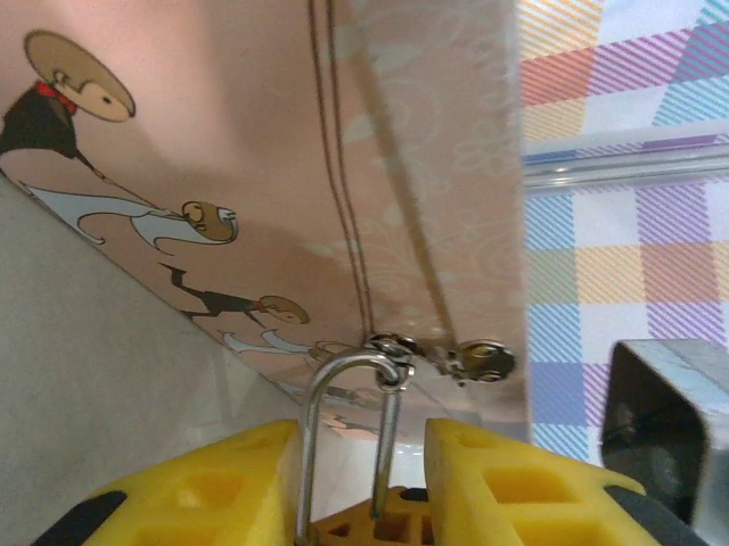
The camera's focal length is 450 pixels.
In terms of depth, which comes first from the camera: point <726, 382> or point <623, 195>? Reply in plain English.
Between point <726, 382> and point <623, 195>, the one more in the foreground is point <726, 382>.

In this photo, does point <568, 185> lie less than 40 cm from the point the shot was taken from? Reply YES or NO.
NO

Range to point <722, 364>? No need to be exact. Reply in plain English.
In camera coordinates, point <722, 364> has a depth of 10 cm.

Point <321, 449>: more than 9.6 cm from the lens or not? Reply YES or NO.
YES

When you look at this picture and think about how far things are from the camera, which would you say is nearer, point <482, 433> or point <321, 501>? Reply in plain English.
Checking point <482, 433> against point <321, 501>, the one with less depth is point <482, 433>.

